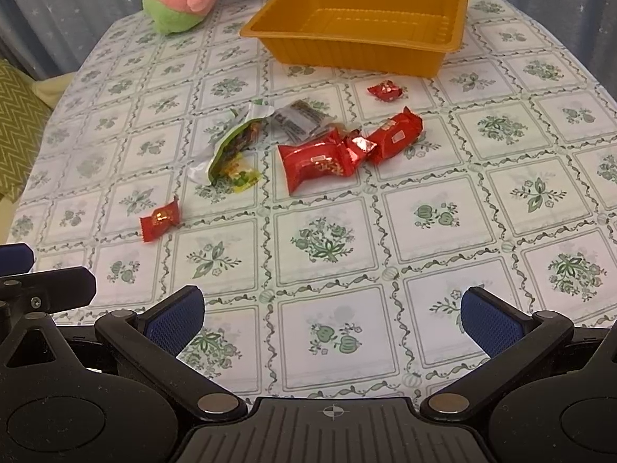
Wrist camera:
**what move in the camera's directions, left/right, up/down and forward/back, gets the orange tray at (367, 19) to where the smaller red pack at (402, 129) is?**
0.014 metres to the right, 0.204 metres down, 0.186 metres back.

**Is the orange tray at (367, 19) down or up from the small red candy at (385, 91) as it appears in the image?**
Up.

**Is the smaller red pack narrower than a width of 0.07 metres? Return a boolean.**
True

